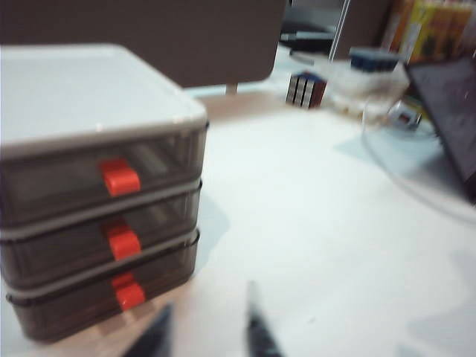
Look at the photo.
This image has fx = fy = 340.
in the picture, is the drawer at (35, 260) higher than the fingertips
Yes.
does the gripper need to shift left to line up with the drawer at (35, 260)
Yes
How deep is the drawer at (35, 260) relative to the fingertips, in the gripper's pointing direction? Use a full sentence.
Looking down the gripper's axis, the fingertips are behind the drawer at (35, 260) by 89 millimetres.
